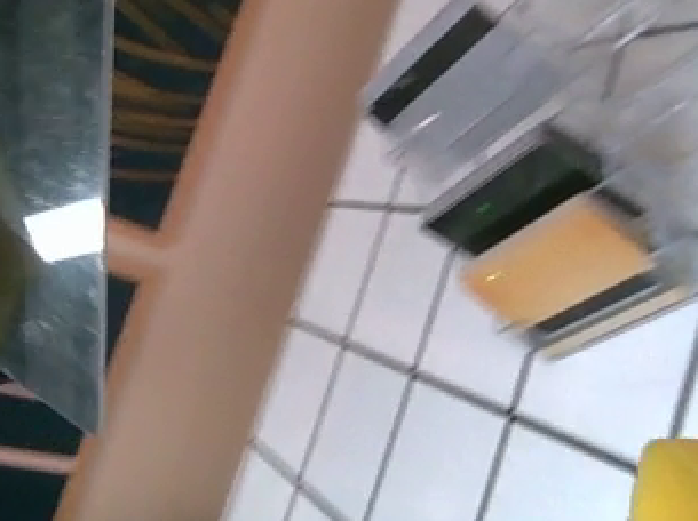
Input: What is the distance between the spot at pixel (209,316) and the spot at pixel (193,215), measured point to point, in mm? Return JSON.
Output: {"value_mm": 88}
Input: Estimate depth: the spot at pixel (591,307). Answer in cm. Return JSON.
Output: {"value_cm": 40.7}
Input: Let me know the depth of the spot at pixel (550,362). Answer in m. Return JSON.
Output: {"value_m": 0.449}
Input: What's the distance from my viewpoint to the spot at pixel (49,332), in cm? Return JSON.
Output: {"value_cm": 14.9}
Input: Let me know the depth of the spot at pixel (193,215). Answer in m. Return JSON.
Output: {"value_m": 0.772}
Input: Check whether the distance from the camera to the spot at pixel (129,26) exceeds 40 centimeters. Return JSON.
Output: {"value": true}
